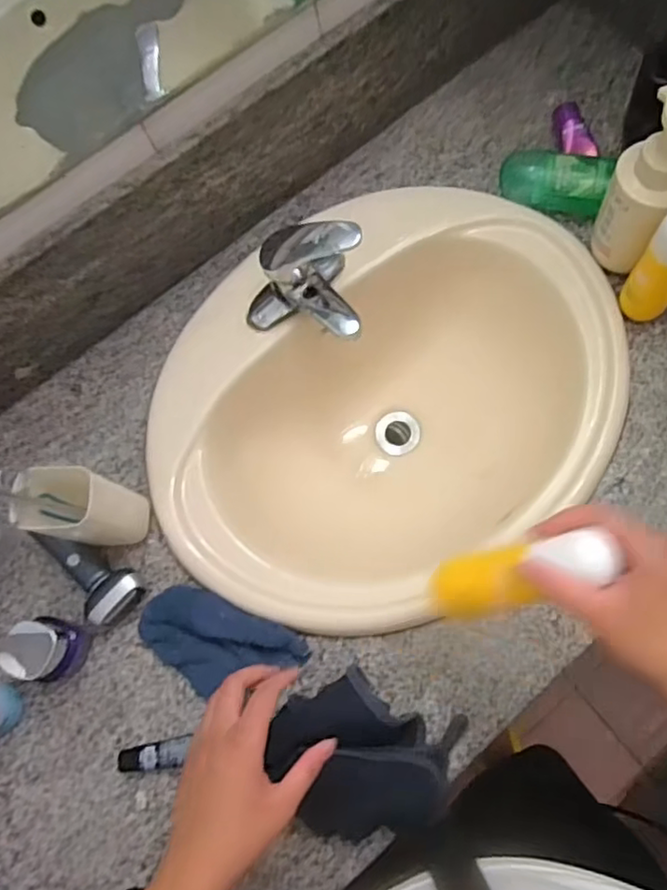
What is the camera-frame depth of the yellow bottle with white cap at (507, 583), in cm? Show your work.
Edge pixels: (430, 595), (621, 551)
Real size parallel to the image plane ≈ 13.2 cm
Size in the image = √((621 - 430)² + (595 - 551)²) = 196 px
Focal length ≈ 620 px
Depth = focal length · real size / size in the image = 620 · 13.2 / 196 = 41.8 cm
